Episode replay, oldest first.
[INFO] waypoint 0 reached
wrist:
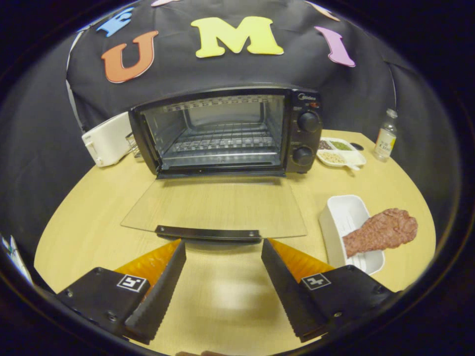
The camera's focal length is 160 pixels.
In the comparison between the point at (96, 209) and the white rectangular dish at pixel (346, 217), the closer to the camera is the white rectangular dish at pixel (346, 217).
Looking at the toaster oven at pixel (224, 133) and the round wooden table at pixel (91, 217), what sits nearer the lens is the round wooden table.
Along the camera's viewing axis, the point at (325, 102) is 55.0 cm out.
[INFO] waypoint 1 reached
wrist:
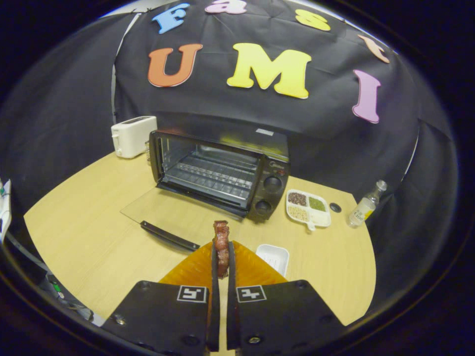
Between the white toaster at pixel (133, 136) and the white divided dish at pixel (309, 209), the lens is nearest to the white divided dish.
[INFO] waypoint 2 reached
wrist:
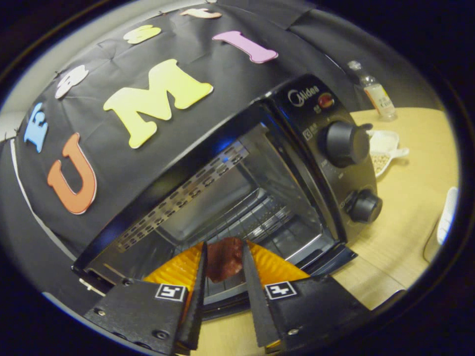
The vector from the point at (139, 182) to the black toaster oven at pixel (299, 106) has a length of 50.2 cm.
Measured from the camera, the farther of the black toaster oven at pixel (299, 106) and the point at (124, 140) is the point at (124, 140).
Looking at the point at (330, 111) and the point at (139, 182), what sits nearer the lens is the point at (330, 111).
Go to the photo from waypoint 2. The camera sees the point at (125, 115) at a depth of 41.5 cm.
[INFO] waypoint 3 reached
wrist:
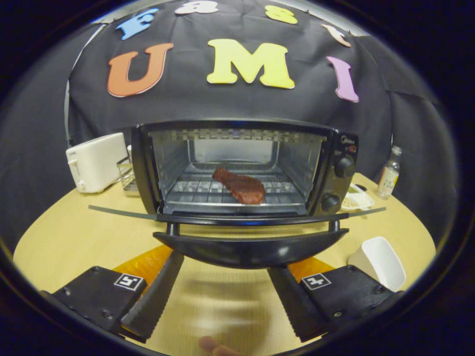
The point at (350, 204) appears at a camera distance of 32.0 cm.
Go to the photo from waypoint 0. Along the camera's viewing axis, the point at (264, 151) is 32.9 cm out.
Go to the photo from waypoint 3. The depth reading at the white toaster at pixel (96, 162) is 30.8 cm.
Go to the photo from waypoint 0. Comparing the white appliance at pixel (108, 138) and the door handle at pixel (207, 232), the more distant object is the white appliance.
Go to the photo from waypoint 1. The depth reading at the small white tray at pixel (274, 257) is 28.7 cm.
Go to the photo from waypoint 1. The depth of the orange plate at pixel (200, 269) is 9.1 cm.
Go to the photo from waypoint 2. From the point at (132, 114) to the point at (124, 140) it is 11.3 cm.
